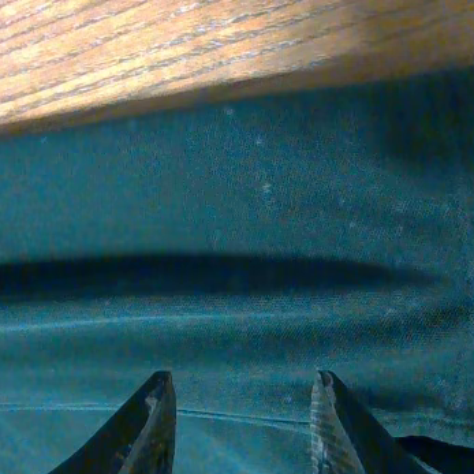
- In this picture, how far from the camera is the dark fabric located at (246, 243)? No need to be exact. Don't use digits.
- Seventeen centimetres.
